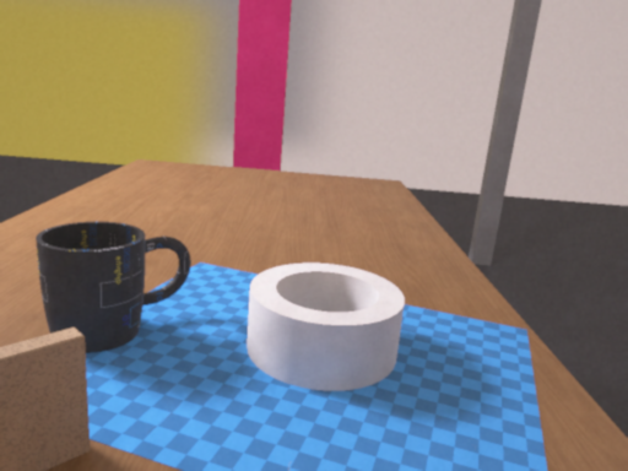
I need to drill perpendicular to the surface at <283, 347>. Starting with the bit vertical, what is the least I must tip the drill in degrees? 90
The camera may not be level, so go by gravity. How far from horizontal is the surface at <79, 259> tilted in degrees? 90
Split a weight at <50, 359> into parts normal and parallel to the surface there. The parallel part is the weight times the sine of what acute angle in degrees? 90
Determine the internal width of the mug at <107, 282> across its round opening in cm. 6.5
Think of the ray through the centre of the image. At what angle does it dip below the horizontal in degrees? 17
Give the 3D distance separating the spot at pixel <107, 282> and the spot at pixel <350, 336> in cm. 16.6
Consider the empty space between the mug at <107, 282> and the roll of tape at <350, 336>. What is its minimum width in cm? 6.3
